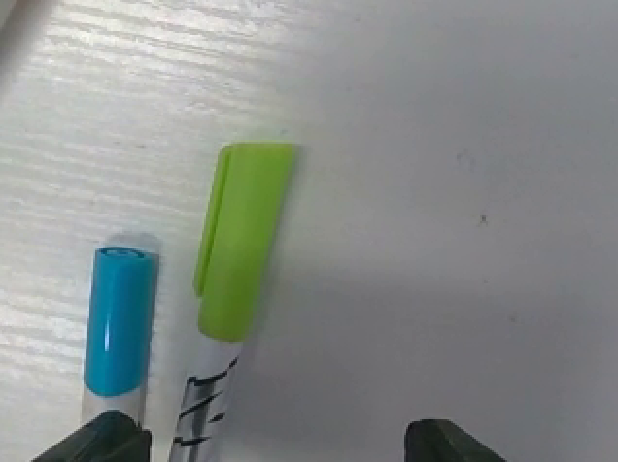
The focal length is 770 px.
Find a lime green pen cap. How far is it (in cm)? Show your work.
Pixel: (255, 171)
Endpoints: (212, 336), (261, 144)
Size in pixels = √((261 - 212)² + (336 - 144)²) = 198 px
Actual size ≈ 4.0 cm
Distance = focal length × actual size / size in pixels = 770 × 4.0 / 198 = 15.6 cm
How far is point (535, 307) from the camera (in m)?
0.163
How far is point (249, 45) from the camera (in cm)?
14.9
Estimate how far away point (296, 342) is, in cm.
16.8
